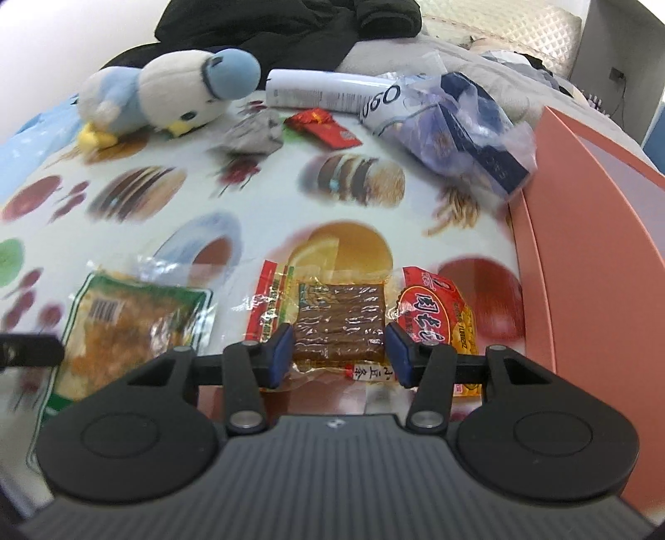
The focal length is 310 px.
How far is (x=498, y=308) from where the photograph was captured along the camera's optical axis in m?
0.206

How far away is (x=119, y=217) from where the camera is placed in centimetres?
23.4

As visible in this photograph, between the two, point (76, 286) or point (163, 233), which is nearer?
point (76, 286)

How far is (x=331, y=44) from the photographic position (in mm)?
480

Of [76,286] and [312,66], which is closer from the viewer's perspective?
[76,286]

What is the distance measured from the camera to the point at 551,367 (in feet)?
0.452

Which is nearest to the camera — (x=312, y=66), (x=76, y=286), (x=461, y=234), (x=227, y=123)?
(x=76, y=286)

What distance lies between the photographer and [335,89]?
381mm

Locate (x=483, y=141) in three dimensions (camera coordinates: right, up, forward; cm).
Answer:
(14.1, 11.3, 26.0)

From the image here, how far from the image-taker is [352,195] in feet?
0.914

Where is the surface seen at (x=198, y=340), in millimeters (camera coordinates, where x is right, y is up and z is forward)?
(-82, -49, 165)

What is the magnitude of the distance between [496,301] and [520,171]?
0.444 ft

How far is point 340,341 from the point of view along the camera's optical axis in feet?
0.474

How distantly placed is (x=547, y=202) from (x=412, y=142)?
0.151 m

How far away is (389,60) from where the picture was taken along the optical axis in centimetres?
47.4

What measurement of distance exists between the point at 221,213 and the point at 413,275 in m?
0.164

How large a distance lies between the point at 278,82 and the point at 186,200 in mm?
236
